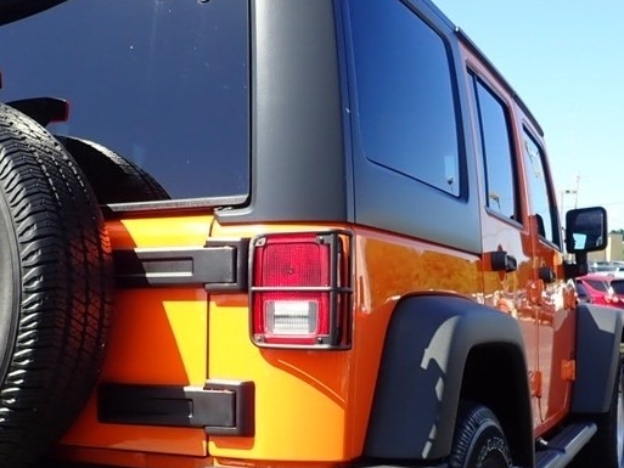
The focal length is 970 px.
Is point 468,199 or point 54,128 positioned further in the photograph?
point 468,199

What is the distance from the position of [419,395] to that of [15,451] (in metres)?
0.95

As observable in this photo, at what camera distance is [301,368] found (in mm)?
2184

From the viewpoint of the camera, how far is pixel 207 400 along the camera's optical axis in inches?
87.2

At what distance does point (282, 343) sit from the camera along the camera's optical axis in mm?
2164

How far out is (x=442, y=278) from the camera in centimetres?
286

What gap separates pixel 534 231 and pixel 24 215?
2.91m

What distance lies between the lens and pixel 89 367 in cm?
220

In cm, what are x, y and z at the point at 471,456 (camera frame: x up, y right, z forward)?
(-58, 41, 253)

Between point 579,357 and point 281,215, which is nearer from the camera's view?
point 281,215

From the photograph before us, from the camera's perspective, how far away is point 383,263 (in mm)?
2420

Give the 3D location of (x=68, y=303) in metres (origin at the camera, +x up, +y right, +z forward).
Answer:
(-0.15, -0.54, 2.11)

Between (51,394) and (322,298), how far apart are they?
2.10 ft

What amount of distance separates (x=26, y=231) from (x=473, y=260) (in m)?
1.63

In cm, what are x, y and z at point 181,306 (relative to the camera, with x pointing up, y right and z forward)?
(-17, -31, 229)

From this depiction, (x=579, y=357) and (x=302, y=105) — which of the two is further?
(x=579, y=357)

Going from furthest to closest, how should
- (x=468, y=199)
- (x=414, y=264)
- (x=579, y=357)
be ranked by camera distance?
(x=579, y=357) > (x=468, y=199) > (x=414, y=264)

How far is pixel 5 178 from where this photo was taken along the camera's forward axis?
2.10m

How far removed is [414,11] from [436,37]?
0.24m

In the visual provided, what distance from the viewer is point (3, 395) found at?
2.03 metres

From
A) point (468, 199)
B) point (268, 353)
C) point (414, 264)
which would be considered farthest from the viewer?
point (468, 199)

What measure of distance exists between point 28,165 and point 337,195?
70 cm

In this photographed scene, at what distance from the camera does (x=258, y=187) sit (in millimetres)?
2284
